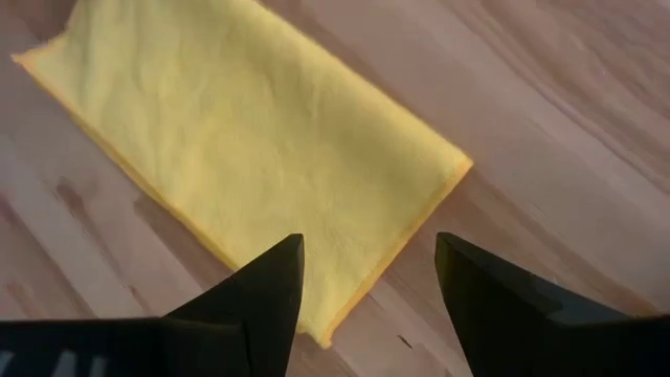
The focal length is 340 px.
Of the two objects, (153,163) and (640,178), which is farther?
(153,163)

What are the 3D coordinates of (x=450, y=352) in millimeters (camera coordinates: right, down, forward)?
(63, 93, 192)

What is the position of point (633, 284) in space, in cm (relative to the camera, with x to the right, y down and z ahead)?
(14.7, 4.8, 16.8)

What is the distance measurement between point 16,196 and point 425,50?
13.43 inches

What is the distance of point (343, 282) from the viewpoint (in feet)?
0.679

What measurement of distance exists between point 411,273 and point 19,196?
1.057ft

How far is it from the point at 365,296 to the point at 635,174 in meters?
0.155

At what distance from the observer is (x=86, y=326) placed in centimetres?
3.5

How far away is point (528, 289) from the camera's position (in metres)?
0.067

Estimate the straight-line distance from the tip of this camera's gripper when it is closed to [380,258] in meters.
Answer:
0.096

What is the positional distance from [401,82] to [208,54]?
132 millimetres

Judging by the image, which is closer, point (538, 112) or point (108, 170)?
point (538, 112)

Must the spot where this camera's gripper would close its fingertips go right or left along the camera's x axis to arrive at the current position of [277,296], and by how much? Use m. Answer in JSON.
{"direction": "left", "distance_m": 0.024}

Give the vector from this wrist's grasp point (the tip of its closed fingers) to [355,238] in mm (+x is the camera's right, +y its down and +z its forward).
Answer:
(-1, 11, 96)

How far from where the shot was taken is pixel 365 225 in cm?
20.3

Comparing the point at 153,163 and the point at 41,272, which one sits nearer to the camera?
the point at 153,163

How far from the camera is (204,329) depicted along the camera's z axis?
1.74 inches

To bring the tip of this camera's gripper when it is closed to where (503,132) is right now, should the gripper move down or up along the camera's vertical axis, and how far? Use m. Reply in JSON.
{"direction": "up", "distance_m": 0.049}

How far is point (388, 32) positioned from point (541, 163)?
0.112 meters

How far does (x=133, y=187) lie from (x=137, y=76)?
0.265 ft

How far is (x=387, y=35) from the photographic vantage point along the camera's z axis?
19.7cm

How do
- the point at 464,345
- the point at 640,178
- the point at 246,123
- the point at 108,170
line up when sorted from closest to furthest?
the point at 464,345 → the point at 640,178 → the point at 246,123 → the point at 108,170

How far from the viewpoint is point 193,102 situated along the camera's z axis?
0.762 ft

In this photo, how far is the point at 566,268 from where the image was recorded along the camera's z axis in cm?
17.6

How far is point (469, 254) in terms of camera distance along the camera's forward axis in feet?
0.281

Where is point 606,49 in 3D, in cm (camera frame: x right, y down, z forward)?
(13.4, -7.0, 16.9)

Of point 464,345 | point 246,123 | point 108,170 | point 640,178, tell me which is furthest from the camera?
point 108,170
